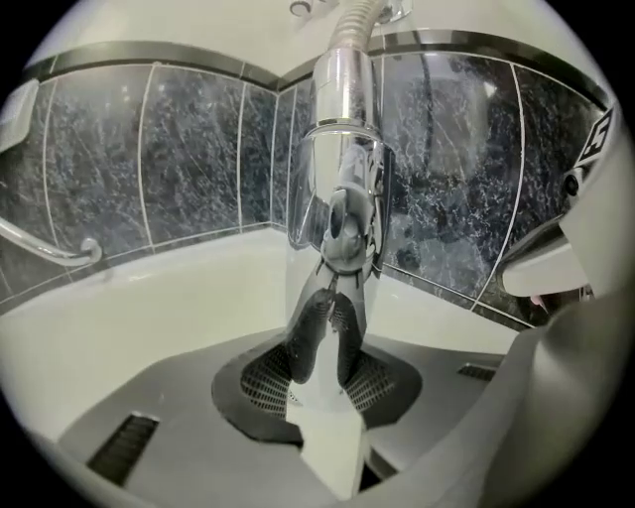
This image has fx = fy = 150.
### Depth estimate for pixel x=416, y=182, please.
About 19.7 centimeters.

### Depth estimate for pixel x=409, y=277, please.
About 24.3 centimeters.

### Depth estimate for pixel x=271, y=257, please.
About 33.9 centimeters.

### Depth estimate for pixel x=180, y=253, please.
About 28.1 centimeters.

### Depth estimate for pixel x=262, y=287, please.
About 25.7 centimeters.

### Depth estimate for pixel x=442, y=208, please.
About 18.2 centimeters.

